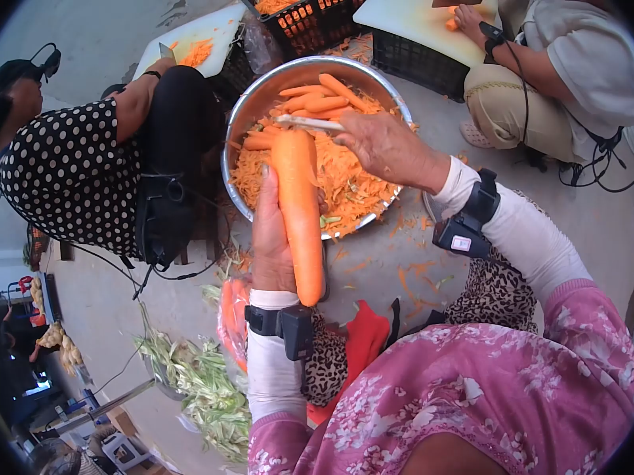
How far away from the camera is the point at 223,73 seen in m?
0.668

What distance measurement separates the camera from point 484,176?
217mm

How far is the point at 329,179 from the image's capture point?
1.867 feet

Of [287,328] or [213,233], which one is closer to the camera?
[287,328]

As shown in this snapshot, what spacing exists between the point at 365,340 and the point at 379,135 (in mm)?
377

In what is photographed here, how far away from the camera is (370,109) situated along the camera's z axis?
654 mm

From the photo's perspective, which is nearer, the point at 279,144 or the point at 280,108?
the point at 279,144

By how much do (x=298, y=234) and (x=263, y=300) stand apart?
9.2 centimetres

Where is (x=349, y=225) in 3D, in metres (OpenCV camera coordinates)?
(0.079, -0.030, 0.589)

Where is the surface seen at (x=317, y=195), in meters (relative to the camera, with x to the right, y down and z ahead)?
(0.001, -0.050, 0.290)

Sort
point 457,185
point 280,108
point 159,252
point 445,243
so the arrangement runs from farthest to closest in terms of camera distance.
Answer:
point 280,108, point 159,252, point 445,243, point 457,185

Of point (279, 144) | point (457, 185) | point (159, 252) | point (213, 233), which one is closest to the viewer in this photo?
point (457, 185)

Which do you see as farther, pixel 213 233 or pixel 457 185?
pixel 213 233

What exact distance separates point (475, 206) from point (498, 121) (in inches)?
11.96

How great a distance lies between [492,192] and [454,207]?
48mm

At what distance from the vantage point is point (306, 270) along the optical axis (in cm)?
26.8

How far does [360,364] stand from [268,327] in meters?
0.213

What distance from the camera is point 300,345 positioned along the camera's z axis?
0.853 feet

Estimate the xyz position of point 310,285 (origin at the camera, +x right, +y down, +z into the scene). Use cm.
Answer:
(-0.7, 5.3, 26.7)

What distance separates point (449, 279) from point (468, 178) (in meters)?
0.558

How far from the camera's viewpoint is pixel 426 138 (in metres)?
0.682

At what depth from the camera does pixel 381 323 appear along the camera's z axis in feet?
1.735

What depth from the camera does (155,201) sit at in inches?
19.00
